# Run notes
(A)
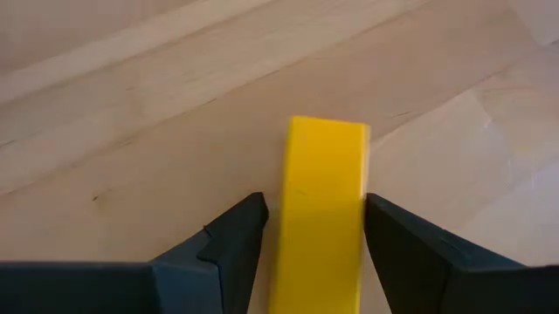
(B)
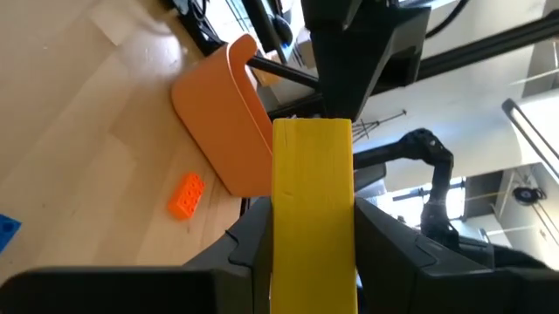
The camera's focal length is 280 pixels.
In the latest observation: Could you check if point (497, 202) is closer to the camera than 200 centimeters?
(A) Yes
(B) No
(B)

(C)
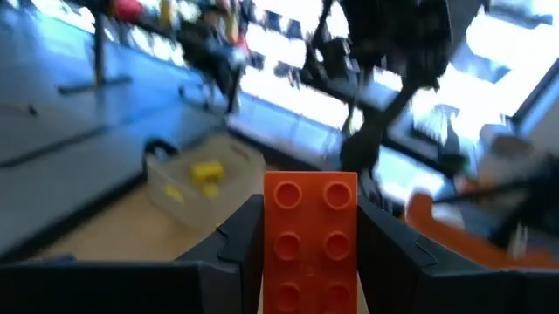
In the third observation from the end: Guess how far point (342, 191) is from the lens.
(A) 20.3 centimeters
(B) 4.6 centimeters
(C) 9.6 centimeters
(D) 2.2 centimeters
(C)

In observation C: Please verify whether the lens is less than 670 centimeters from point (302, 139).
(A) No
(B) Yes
(B)

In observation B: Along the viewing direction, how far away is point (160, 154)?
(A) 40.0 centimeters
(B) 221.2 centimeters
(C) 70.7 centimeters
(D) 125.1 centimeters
(A)

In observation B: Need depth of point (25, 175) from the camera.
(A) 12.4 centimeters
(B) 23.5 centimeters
(B)

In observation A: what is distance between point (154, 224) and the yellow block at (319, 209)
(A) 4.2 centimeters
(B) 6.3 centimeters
(B)

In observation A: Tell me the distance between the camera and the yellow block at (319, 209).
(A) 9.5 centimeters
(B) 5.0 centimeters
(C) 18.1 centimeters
(A)

